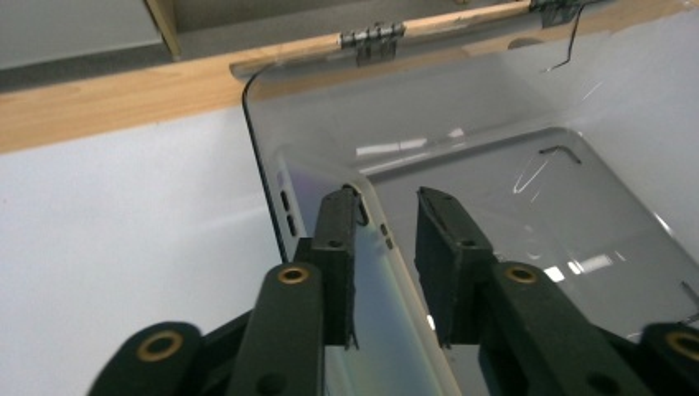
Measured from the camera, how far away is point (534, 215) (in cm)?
22.5

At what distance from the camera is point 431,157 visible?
0.25m

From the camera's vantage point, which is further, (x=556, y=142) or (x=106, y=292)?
(x=556, y=142)

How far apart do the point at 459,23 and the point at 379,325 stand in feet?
0.51

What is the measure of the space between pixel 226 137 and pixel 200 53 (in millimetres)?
1220

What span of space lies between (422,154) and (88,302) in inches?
8.62

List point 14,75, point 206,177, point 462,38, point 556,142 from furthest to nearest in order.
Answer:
point 14,75
point 556,142
point 206,177
point 462,38

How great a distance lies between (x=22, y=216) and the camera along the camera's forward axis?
219 millimetres

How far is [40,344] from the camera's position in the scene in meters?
0.18

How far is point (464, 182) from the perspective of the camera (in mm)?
238

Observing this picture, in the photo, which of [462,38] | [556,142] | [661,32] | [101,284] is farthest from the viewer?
[661,32]

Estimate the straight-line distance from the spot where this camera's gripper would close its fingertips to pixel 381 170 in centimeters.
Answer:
13.0

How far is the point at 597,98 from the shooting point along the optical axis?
0.28 m

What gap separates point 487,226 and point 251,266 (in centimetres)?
14.3

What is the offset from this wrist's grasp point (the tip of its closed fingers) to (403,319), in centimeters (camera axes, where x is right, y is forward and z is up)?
(1.8, 7.6, -5.7)

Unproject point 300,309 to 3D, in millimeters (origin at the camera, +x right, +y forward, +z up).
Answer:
(-9, 65, -20)

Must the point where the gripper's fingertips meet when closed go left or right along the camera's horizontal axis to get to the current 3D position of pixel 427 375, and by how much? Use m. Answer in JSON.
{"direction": "right", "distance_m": 0.028}

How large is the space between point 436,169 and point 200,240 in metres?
0.16

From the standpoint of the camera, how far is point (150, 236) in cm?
21.4

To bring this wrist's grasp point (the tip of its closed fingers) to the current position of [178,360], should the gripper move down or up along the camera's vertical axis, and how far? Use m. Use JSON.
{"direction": "down", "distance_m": 0.018}

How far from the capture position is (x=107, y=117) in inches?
11.55

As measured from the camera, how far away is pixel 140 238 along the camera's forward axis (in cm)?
21.3

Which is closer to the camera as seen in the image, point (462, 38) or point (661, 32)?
point (462, 38)

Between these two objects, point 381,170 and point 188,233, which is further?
point 381,170

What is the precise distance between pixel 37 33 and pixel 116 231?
1300 mm

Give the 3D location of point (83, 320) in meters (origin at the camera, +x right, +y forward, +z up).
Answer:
(-0.141, 0.187, -0.065)

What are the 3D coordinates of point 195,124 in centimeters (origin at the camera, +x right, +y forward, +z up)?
(-11.5, 26.4, 5.5)
